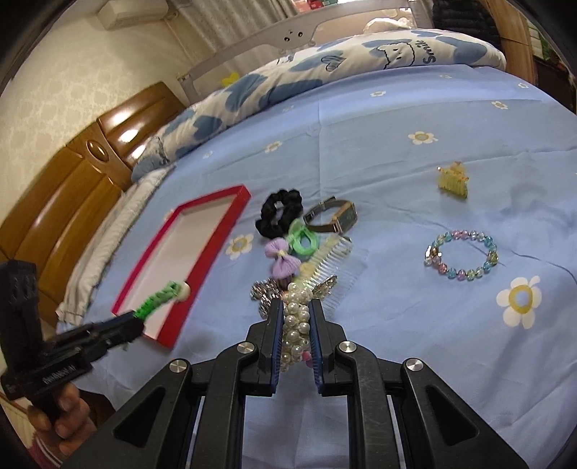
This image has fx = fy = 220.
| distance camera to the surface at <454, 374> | 10.3 centimeters. |
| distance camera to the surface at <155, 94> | 114.0 centimeters. |
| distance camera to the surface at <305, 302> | 12.8 centimeters. |
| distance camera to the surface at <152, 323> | 27.2 centimeters. |
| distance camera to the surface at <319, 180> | 32.1 centimeters. |
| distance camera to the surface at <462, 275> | 14.7 centimeters. |
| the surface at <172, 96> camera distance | 128.2 centimeters. |
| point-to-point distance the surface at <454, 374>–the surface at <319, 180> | 29.5 centimeters. |
